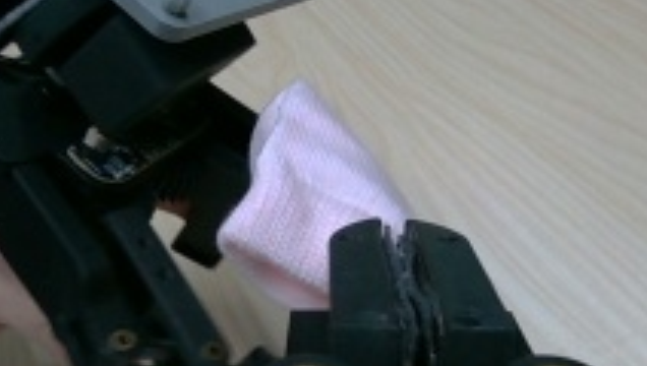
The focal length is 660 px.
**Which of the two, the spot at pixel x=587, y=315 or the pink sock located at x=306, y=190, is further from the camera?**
the spot at pixel x=587, y=315

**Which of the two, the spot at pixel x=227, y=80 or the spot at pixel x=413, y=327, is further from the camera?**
the spot at pixel x=227, y=80

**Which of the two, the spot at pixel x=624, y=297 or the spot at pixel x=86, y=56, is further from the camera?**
the spot at pixel x=624, y=297

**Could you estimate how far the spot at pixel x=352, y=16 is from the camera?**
approx. 42.3 centimeters

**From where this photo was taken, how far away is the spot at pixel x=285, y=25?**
approx. 42.7 centimeters

